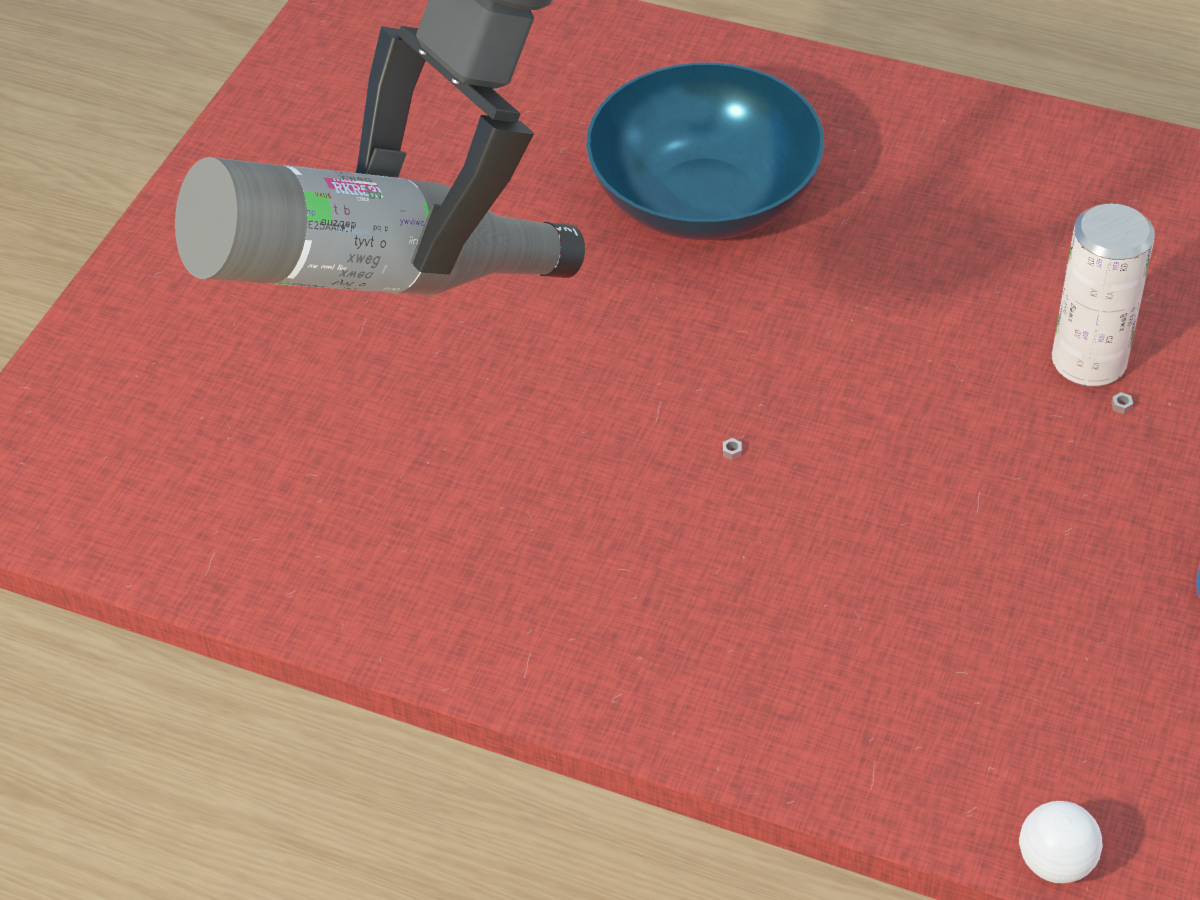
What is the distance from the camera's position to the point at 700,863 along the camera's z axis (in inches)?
94.96

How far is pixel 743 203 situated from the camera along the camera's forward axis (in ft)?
5.643

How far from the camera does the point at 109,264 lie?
1705 millimetres

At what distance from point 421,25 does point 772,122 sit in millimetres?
644

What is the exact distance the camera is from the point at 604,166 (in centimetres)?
171.4

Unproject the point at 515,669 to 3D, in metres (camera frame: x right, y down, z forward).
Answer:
(-0.054, 0.141, 1.451)

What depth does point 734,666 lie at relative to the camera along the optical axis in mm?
1447

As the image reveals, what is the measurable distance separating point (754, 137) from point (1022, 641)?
498 millimetres

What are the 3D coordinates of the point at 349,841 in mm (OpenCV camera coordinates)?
(-272, 425, 2444)

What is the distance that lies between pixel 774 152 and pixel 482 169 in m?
0.663

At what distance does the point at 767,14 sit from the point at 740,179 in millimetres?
1662

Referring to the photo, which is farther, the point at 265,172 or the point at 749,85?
the point at 749,85

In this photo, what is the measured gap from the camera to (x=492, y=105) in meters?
1.111

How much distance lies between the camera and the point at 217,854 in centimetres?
243.9

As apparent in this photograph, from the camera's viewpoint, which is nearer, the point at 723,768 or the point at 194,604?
the point at 723,768

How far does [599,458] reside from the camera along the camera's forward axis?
1.564m

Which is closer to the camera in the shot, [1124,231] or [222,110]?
[1124,231]
